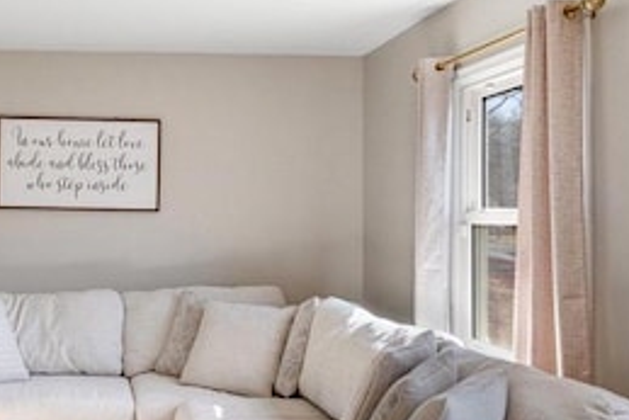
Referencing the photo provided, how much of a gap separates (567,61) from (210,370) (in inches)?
90.8

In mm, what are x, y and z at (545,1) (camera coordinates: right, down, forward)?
(814, -740, 3279)

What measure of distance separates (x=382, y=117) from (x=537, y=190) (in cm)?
217

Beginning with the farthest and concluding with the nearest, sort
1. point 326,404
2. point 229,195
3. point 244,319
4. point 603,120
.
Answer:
point 229,195 → point 244,319 → point 326,404 → point 603,120

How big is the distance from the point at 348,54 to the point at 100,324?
2.20 meters

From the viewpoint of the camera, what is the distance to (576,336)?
2.78 meters

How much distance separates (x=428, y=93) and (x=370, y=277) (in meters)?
1.52

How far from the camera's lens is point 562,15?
295 cm

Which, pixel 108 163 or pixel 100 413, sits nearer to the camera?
pixel 100 413

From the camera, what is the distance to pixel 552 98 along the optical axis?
291cm

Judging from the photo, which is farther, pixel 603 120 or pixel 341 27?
pixel 341 27

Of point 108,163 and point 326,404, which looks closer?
point 326,404

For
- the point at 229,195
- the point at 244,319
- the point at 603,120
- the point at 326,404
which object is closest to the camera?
the point at 603,120

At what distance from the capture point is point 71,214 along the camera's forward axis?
16.8ft

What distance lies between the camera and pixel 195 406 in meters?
3.82

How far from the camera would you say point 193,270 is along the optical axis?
523 centimetres

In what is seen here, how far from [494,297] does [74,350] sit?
2.18m

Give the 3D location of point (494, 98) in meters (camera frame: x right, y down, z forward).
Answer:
(0.78, -0.49, 4.00)

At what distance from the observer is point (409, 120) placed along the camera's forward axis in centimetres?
467

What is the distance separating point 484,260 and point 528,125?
3.48 feet

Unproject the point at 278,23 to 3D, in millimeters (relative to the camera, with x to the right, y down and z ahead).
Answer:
(-196, -939, 4498)

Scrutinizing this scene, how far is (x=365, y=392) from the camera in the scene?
2724mm

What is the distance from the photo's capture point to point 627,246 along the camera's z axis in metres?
2.74
